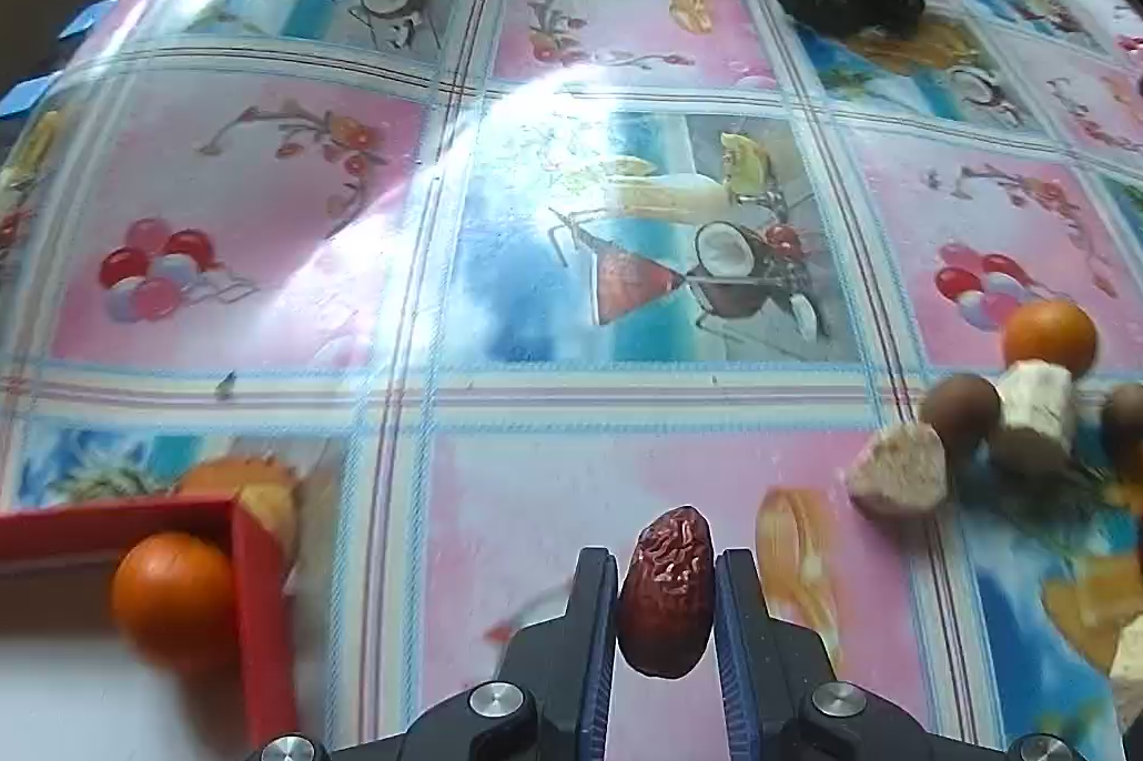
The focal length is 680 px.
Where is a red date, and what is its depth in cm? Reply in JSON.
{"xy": [667, 607], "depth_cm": 11.1}
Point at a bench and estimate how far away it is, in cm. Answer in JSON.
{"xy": [469, 262], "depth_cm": 21.1}
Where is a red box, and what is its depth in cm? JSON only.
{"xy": [262, 607], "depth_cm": 13.2}
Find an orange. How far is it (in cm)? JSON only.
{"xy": [173, 588], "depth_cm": 11.8}
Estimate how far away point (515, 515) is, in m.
0.17
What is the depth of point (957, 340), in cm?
21.7
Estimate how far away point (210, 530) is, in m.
0.13
